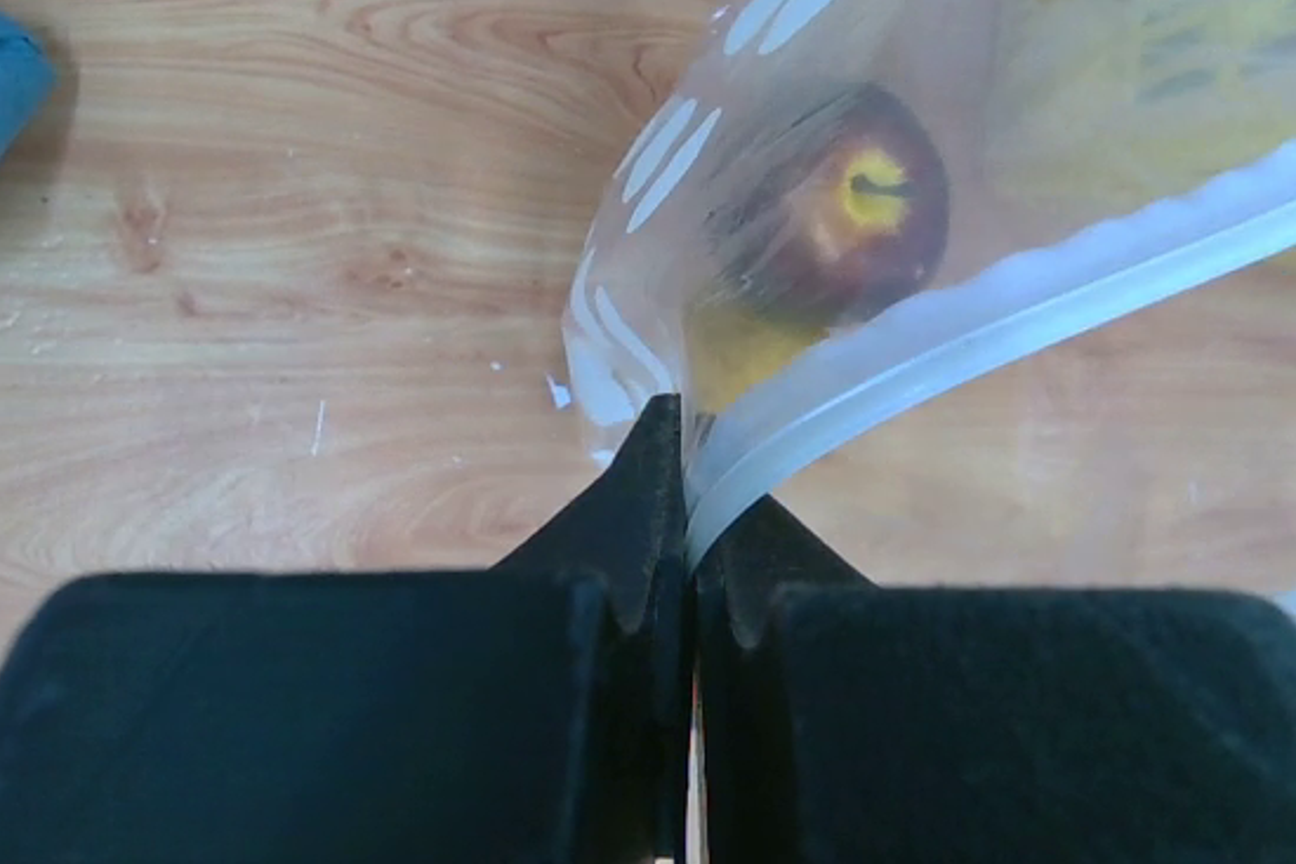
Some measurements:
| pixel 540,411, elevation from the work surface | 0.0 centimetres |
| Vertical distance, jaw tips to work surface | 23.7 centimetres |
